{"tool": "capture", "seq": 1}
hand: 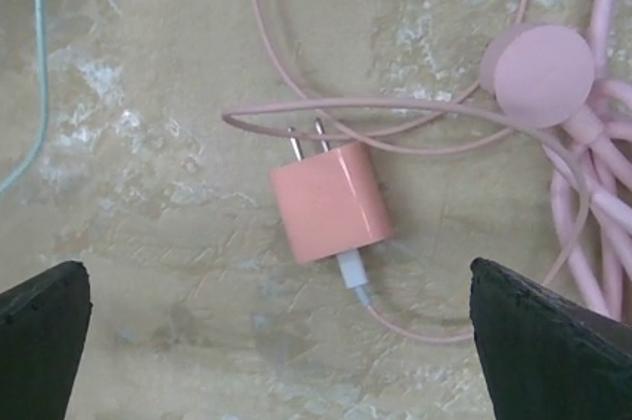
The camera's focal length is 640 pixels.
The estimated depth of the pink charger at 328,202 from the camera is 26.6cm.
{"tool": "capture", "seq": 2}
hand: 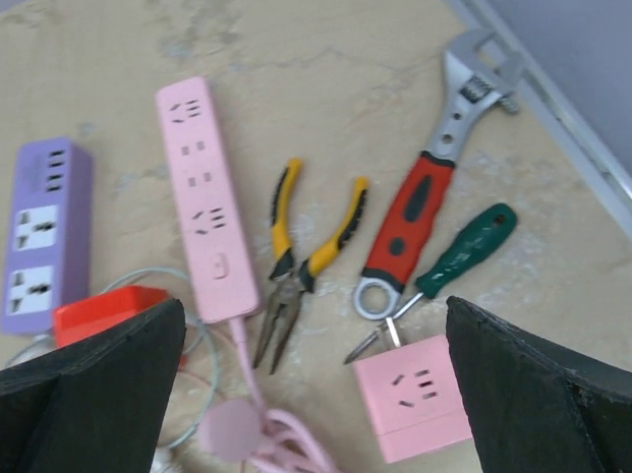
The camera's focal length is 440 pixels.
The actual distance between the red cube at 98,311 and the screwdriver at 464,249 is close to 24.6cm.
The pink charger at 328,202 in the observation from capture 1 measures 4.2cm across.
